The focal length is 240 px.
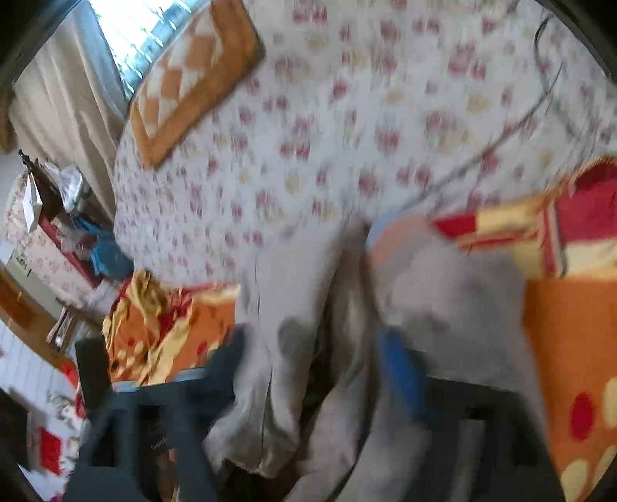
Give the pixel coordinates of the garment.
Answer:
(293,309)

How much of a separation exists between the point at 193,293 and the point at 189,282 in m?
0.045

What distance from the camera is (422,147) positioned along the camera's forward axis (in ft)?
0.712

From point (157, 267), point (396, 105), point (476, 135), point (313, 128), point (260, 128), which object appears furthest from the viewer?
point (157, 267)

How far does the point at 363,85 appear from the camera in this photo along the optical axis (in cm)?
23.2

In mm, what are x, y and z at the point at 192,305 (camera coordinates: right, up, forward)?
(-251, -86, 445)

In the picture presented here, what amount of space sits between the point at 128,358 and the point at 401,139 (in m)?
0.751

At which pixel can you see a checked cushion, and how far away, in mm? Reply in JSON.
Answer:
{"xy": [193, 81], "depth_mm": 277}

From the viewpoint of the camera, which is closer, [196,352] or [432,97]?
[432,97]

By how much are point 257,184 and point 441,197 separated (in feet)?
0.839

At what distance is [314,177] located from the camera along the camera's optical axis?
290 millimetres

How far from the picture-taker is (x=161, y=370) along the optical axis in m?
0.365

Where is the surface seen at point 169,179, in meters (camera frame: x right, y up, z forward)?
(-0.320, 0.189, 0.439)

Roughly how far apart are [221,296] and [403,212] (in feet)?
1.145

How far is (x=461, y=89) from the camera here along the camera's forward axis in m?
0.170

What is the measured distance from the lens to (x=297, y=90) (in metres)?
0.270

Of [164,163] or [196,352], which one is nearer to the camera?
[196,352]

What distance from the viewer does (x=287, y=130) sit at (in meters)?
0.297

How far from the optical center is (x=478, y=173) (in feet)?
0.653
